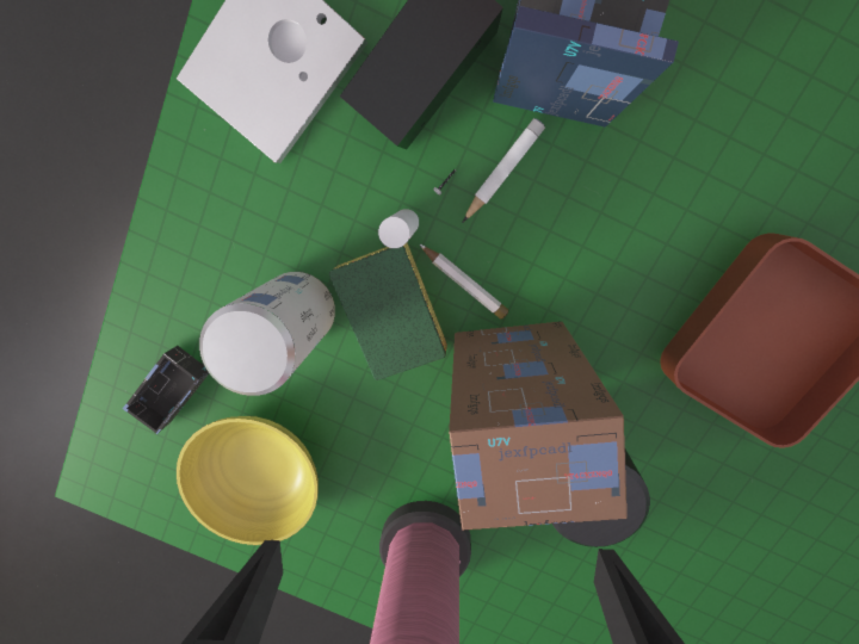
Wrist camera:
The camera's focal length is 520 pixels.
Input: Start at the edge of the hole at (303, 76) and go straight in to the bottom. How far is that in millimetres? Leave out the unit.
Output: 5
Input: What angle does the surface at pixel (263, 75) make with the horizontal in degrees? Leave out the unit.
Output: 0
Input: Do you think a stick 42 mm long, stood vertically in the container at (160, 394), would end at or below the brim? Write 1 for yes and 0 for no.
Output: 0
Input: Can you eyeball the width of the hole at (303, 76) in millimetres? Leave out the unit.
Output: 7
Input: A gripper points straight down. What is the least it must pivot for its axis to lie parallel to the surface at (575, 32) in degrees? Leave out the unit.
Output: 78
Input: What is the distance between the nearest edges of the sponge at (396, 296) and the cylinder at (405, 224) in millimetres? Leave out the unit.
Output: 5
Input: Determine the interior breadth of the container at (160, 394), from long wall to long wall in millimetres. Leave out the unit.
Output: 33
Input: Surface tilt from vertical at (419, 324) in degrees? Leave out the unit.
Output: 90
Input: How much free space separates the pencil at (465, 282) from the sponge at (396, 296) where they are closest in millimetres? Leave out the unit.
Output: 10
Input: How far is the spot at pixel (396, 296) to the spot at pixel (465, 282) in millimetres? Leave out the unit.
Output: 60
